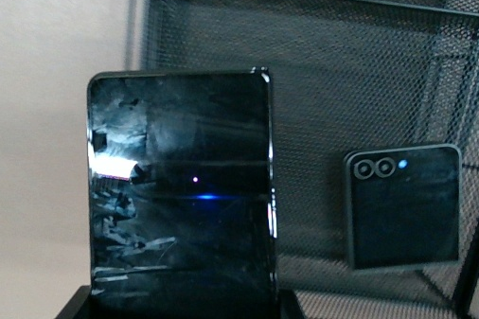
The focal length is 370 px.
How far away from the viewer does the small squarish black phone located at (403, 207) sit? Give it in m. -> 0.237 m.
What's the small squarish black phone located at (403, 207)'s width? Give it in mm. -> 73 mm.
